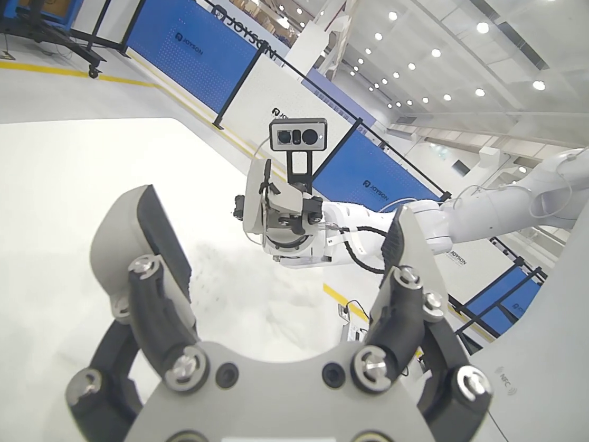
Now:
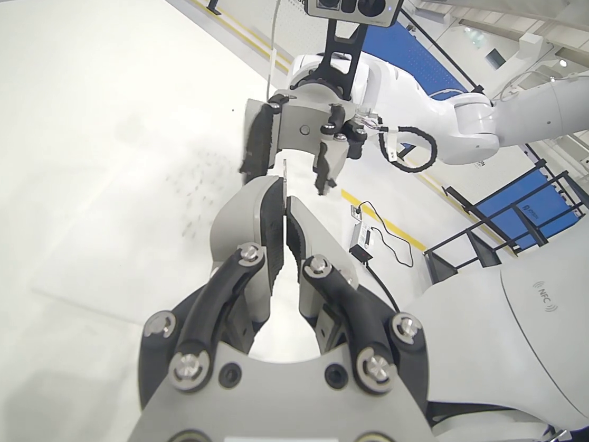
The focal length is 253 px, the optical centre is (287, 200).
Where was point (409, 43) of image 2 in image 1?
[381, 158]
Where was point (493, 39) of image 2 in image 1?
[456, 152]
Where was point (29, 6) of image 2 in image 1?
[83, 127]
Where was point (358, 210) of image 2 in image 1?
[346, 310]
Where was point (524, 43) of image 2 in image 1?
[484, 154]
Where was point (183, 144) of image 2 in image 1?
[189, 240]
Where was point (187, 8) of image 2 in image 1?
[195, 125]
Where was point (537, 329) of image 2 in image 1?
[503, 414]
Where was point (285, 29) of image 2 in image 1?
hidden
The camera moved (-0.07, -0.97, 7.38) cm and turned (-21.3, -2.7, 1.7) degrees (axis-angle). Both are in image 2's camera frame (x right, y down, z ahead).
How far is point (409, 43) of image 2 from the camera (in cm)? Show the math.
Match in image 1: (381, 158)
Lens distortion: small
With the camera's turn undone = (381, 158) rotated by (21.3, 2.7, -1.7) degrees = (407, 44)
Shift in x = 407 - 409 = -2 px, too small to triangulate
Depth by eye ~ 252.6 cm
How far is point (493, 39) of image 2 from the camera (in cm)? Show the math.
Match in image 1: (456, 152)
Lens distortion: too large to triangulate
Depth by eye ~ 456.6 cm
